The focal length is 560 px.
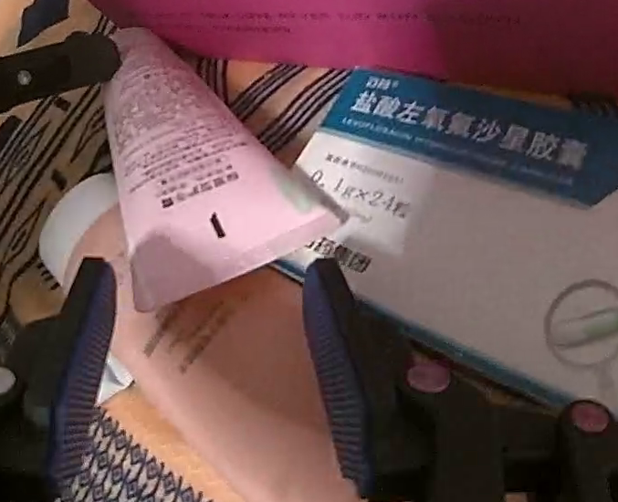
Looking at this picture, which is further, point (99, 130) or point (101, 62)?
point (99, 130)

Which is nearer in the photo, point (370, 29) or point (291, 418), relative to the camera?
point (291, 418)

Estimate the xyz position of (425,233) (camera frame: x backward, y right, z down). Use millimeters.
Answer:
(-130, 27, -3)

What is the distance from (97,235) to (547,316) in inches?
4.99

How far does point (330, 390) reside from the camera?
9.8 centimetres

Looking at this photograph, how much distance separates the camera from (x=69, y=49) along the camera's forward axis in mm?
177

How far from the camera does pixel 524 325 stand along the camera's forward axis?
4.34 inches

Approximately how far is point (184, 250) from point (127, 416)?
66mm

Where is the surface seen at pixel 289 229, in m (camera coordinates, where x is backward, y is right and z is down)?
(-0.134, -0.005, -0.005)

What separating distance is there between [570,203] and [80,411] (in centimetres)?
10.6

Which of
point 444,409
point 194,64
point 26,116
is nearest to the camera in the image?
point 444,409

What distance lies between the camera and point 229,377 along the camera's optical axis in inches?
5.15

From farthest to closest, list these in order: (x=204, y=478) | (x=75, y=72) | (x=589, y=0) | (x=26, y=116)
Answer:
(x=26, y=116)
(x=75, y=72)
(x=204, y=478)
(x=589, y=0)

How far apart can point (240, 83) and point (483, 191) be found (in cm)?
11.9

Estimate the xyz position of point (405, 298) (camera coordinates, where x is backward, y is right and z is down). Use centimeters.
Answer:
(-12.6, 2.2, 1.1)

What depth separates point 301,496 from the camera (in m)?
0.12

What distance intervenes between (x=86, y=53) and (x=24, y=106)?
0.13 m

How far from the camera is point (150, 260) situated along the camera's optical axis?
0.443 ft

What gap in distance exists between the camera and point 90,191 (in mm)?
174

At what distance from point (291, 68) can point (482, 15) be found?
89 mm

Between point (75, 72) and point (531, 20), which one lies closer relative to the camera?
point (531, 20)

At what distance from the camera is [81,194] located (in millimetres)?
174

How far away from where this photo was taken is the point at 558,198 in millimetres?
118
